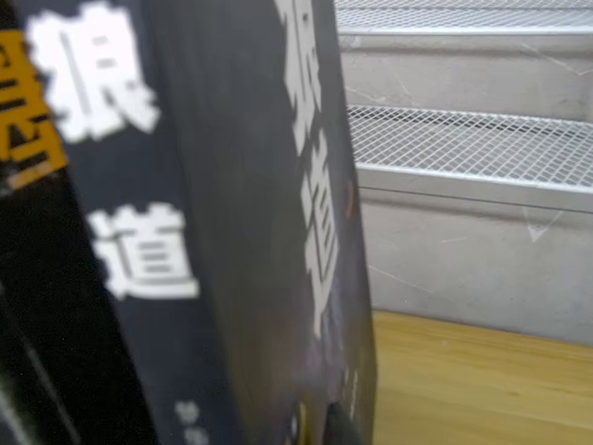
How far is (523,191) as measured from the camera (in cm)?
37.6

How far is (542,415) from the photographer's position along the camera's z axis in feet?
0.717

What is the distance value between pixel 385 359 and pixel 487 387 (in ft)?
0.171

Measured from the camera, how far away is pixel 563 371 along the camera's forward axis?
242 millimetres

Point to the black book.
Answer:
(188, 199)

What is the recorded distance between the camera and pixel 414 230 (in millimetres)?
412

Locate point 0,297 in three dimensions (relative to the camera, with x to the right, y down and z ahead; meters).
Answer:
(-0.052, 0.012, 0.069)

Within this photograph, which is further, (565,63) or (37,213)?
(565,63)

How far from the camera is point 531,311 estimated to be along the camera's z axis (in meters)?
0.425

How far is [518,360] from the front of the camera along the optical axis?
0.247 metres

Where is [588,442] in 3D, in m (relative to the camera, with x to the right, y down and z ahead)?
(0.132, 0.093, 0.208)

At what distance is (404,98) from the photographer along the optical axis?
1.186 feet

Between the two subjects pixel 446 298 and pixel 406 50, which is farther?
pixel 446 298

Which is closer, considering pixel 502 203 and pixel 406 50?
pixel 406 50

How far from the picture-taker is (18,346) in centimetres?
7.2

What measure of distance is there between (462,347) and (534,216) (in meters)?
0.189

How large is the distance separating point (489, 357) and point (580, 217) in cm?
20.2

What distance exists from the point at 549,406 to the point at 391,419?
0.081 meters
